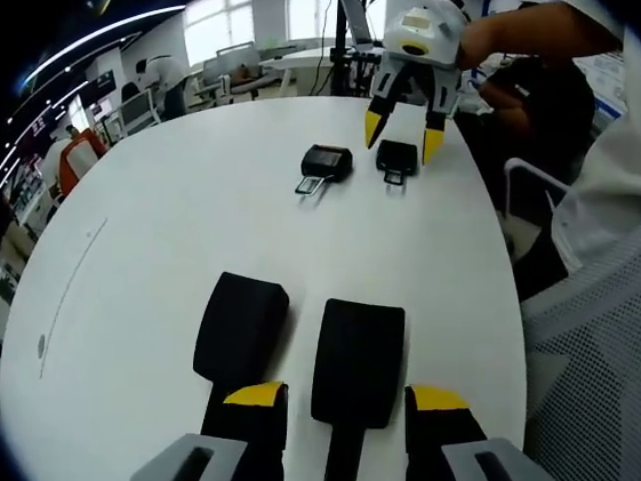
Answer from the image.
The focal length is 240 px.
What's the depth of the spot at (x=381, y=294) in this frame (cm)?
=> 17.9 cm
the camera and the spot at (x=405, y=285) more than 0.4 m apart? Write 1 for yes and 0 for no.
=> 0
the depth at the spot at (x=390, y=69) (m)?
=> 0.237 m
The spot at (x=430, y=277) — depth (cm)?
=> 18.6 cm
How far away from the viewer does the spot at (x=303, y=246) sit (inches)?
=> 8.5 in
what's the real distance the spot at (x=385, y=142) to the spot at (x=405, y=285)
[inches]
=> 8.1 in
